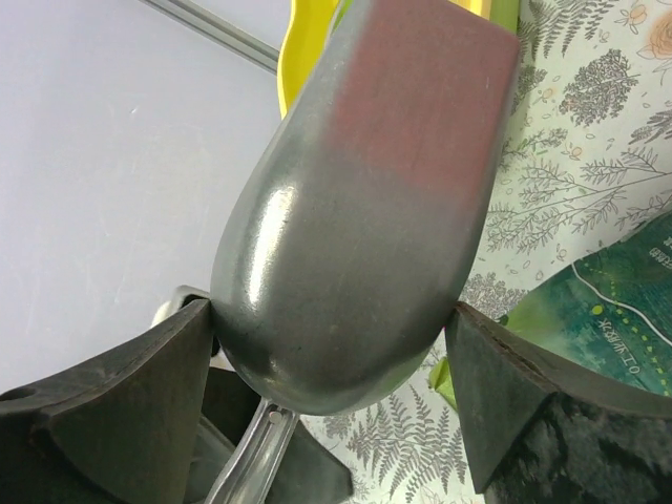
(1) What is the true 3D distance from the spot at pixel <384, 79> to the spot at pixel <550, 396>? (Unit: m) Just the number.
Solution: 0.092
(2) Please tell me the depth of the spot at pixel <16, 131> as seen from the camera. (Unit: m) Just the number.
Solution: 0.641
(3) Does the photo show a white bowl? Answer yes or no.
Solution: no
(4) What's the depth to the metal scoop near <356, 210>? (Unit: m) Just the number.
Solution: 0.120
